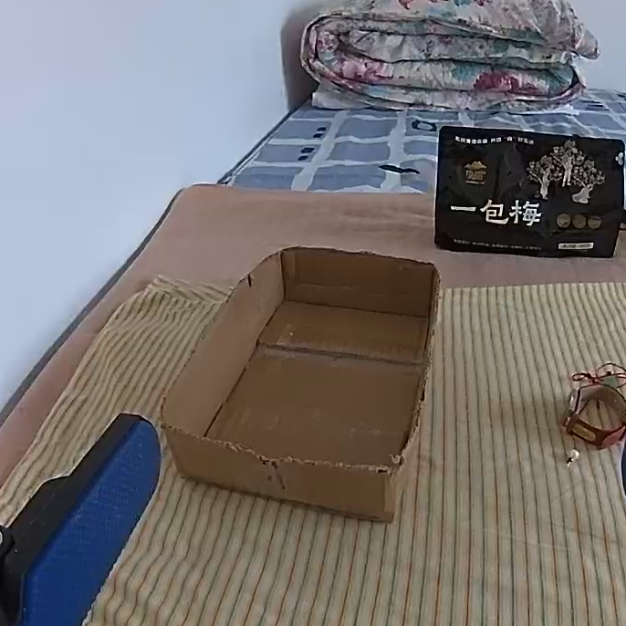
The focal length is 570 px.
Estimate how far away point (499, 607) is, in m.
0.30
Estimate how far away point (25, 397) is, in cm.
44.4
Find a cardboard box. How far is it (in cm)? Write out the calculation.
Location: (299, 398)
Edge pixels: (189, 359), (423, 394)
Size in pixels = √((423 - 189)² + (394 - 359)²) = 237 px
Actual size ≈ 19.4 cm
Distance from the camera = focal length · actual size / size in pixels = 570 · 19.4 / 237 = 46.7 cm
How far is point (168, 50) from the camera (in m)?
0.75
